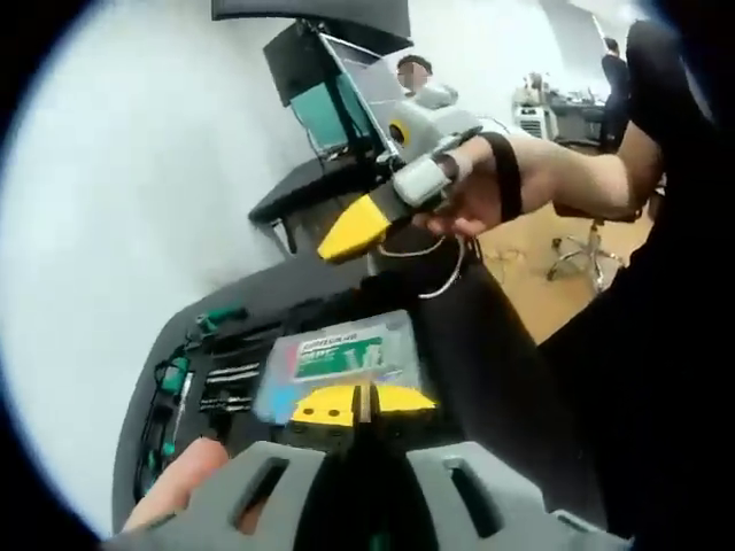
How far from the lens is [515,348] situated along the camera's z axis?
0.146 metres

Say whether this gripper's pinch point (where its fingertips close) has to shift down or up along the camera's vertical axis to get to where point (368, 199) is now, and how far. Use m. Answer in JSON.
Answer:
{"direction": "up", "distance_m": 0.101}

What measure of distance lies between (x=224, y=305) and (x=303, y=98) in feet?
2.449

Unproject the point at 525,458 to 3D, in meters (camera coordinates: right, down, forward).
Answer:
(0.082, 0.099, 0.083)

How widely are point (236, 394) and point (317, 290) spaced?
0.559 feet

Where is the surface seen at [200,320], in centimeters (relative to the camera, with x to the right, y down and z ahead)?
(-31.5, 8.3, 36.0)

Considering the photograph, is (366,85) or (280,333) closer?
(280,333)

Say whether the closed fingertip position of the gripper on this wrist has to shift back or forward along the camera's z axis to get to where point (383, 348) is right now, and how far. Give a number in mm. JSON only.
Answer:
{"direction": "forward", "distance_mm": 43}

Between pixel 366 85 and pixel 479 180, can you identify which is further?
pixel 366 85

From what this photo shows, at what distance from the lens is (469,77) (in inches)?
53.95

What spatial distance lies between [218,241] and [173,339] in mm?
530

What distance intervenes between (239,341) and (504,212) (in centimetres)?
30.4

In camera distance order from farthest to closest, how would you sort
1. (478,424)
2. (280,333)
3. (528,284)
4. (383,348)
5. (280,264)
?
(528,284), (280,264), (280,333), (383,348), (478,424)

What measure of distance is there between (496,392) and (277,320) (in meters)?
0.212

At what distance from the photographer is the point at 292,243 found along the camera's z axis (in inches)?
48.16

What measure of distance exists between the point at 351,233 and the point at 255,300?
278mm

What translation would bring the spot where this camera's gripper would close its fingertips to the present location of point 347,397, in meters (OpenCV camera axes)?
(-0.007, -0.003, -0.038)

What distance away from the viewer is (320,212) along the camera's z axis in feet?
4.387

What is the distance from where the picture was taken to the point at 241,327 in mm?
250

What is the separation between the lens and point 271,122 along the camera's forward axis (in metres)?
1.435

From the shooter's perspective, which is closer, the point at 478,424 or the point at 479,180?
the point at 478,424

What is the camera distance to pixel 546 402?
0.105 metres

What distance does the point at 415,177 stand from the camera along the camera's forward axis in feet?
0.492

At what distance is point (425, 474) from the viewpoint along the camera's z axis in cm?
4.3

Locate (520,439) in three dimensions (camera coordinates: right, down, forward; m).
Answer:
(0.082, 0.091, 0.093)

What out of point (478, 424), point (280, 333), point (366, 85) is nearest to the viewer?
point (478, 424)

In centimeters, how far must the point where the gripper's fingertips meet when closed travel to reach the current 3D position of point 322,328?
9.3
